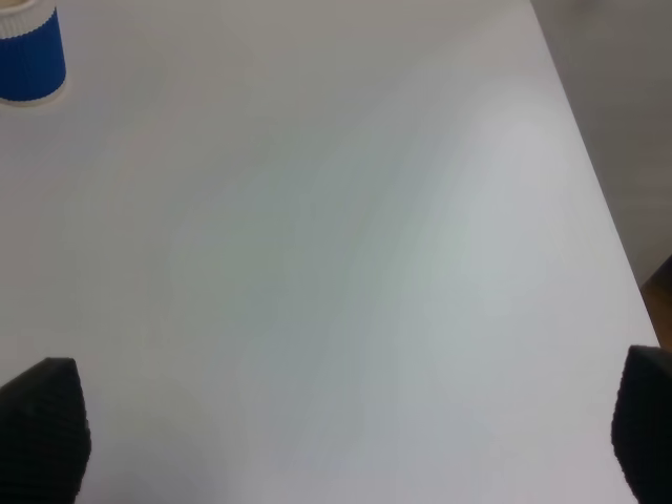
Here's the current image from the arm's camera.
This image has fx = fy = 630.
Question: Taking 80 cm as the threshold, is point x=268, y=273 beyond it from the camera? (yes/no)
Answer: no

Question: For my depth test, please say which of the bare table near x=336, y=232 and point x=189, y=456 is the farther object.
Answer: bare table near x=336, y=232

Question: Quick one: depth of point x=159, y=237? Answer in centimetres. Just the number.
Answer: 37.5

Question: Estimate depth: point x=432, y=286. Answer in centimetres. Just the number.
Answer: 39.3

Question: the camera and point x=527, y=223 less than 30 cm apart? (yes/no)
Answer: no

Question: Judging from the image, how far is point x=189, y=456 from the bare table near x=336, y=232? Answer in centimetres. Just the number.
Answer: 16.5

